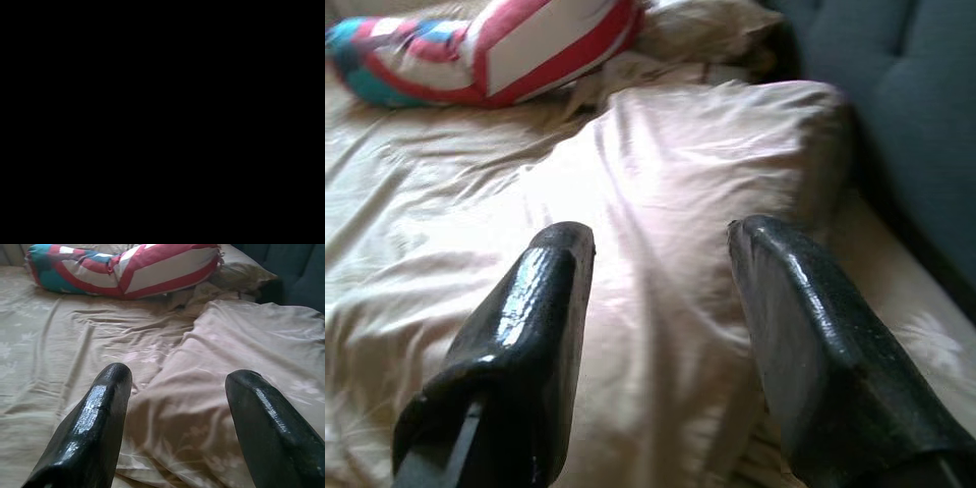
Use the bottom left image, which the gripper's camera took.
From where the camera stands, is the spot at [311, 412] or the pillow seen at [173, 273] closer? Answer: The closer one is the spot at [311, 412].
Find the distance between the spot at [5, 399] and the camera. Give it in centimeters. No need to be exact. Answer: Depth: 41 centimeters.
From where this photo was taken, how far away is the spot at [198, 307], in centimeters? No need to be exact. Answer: 74 centimeters, roughly.
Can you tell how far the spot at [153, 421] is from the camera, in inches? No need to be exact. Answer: Around 12 inches.
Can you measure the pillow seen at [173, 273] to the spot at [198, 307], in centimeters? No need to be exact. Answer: I get 15 centimeters.
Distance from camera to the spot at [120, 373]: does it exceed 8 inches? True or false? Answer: False.
